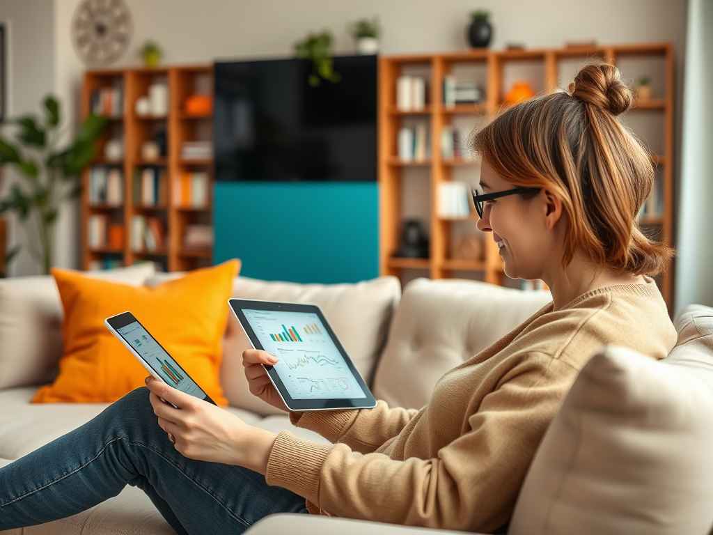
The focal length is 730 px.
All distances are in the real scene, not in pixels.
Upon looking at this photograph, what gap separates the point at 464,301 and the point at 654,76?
3.21m

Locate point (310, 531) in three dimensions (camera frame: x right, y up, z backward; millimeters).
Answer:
(-53, -304, -839)

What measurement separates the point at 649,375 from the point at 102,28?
5.70m

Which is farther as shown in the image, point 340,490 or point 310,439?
point 310,439

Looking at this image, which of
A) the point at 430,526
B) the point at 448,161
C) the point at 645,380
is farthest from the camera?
the point at 448,161

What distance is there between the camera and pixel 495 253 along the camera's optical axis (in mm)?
4652

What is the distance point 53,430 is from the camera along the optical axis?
1.92m

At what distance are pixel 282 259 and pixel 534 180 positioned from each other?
398cm

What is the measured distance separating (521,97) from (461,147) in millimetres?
491

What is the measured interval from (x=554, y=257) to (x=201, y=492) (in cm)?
68

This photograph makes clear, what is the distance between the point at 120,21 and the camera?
562cm

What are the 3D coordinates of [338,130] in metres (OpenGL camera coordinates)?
(-0.12, 0.91, -4.84)

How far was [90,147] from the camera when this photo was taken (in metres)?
5.36

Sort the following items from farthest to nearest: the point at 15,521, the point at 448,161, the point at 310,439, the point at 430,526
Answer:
the point at 448,161
the point at 310,439
the point at 15,521
the point at 430,526

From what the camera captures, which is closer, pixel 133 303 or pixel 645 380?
pixel 645 380

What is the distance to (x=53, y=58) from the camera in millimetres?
5449

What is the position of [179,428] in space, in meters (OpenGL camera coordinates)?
(-0.26, -0.24, -1.08)

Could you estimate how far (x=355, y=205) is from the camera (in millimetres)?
4746

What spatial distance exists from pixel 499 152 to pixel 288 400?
53cm

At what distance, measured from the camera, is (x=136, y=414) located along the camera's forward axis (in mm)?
1273

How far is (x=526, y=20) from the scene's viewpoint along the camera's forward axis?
475 centimetres

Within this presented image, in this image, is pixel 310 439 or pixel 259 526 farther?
pixel 310 439

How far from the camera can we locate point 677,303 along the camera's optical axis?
3.96 meters
